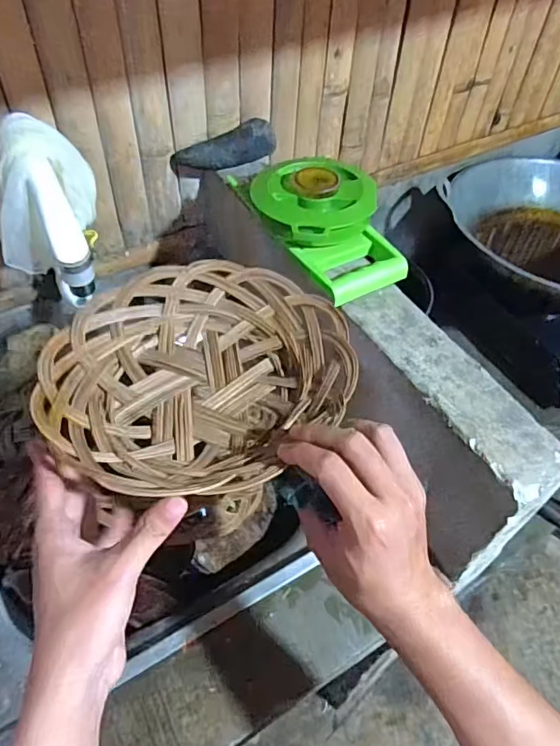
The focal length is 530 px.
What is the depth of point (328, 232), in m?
0.571
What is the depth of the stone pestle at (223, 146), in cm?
71.5
